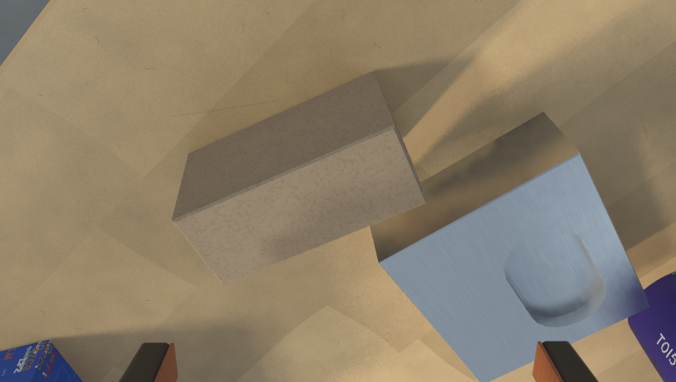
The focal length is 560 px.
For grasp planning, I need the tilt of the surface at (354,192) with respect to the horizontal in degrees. 0
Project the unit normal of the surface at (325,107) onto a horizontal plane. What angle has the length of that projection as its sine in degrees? 90
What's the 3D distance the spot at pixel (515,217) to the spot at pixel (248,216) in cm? 10.1
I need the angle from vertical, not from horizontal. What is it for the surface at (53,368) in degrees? 0
